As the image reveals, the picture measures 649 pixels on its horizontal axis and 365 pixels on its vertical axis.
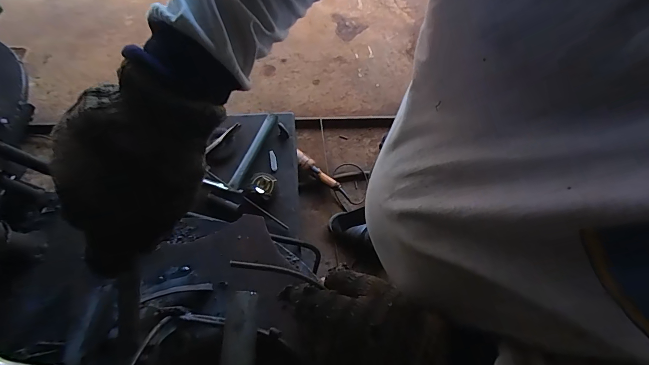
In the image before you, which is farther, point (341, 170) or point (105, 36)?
point (105, 36)

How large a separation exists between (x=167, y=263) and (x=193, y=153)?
0.698 feet

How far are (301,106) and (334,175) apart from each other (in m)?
0.349

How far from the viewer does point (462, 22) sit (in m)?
0.206

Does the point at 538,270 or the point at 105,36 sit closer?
the point at 538,270

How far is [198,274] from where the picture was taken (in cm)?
40.6

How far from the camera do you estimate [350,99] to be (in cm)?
148.9

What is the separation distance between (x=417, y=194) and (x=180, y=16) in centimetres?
20.7

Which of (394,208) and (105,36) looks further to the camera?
(105,36)

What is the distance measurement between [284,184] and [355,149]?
2.192 feet

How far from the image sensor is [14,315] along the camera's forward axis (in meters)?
0.408

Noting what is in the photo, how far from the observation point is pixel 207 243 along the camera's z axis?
41.7cm

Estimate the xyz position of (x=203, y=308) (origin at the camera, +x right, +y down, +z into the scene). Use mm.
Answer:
(-134, 140, 386)

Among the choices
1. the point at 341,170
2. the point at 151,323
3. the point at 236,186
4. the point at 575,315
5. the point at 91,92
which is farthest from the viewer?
the point at 341,170

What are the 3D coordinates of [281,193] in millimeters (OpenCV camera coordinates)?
(-95, 24, 767)

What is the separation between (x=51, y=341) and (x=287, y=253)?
0.282 metres

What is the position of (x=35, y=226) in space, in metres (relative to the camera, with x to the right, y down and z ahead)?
(-0.379, 0.057, 0.455)

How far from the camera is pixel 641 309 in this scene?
0.163m

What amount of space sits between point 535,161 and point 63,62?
1.988 m

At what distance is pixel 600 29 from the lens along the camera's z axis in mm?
144

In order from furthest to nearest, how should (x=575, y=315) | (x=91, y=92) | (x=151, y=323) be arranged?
(x=151, y=323) → (x=91, y=92) → (x=575, y=315)

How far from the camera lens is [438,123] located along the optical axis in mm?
269

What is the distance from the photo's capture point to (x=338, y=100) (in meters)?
1.490
